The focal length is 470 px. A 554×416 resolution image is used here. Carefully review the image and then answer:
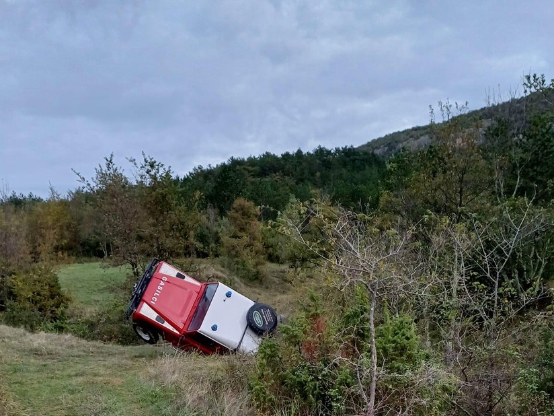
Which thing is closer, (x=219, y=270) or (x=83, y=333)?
(x=83, y=333)

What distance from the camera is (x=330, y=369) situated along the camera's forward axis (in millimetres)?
5435

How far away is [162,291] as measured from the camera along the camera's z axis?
942 centimetres

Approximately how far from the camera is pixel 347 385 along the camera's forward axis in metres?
5.19

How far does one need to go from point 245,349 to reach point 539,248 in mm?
7718

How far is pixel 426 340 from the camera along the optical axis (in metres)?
6.56

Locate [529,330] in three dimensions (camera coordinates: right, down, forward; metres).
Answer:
(3.90, 1.88, 7.31)

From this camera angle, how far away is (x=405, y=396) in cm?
491

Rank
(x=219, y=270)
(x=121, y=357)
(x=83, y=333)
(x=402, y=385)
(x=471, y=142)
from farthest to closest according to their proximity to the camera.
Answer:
(x=219, y=270) → (x=471, y=142) → (x=83, y=333) → (x=121, y=357) → (x=402, y=385)

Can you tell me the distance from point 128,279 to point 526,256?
11.2m

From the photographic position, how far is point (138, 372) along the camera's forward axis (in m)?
6.84

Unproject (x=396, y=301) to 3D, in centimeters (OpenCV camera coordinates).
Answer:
(152, 119, 602)

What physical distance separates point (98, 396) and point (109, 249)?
24.6 meters

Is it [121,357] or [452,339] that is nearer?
[452,339]

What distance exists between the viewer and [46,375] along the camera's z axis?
6381 mm

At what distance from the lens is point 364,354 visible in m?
5.04

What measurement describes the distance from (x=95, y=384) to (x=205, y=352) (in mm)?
3170

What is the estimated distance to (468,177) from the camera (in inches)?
547

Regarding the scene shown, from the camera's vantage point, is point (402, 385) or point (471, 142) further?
point (471, 142)

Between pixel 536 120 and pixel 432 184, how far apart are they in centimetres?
463

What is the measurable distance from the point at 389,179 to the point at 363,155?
48.2 m

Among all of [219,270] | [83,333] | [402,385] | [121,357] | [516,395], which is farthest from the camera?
[219,270]

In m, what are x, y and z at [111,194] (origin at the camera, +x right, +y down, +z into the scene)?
(-4.91, -0.39, 13.99)
